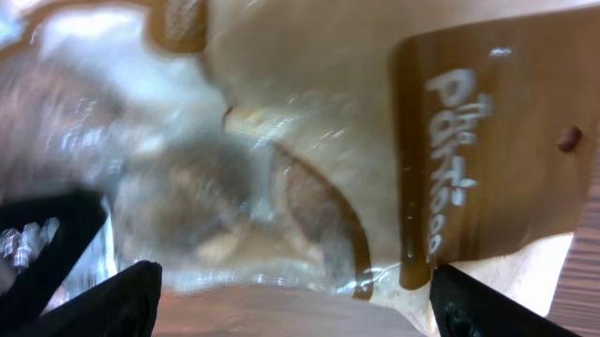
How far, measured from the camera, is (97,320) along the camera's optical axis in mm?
66

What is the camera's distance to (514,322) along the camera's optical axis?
60 mm

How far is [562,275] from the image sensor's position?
0.353ft

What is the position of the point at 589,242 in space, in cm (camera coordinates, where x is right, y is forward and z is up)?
(9.7, 10.1, -2.5)

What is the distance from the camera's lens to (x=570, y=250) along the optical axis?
0.339 feet

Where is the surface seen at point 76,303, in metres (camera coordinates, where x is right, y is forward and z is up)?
(-0.048, 0.065, -0.030)

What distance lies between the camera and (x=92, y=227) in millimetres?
108

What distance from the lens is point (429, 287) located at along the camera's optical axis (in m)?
0.104

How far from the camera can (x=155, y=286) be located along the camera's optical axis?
0.304ft

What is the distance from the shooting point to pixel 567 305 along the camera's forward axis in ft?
0.368

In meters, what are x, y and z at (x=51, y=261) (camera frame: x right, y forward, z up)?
(-0.078, 0.095, -0.030)

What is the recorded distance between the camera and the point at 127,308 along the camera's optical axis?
0.077m
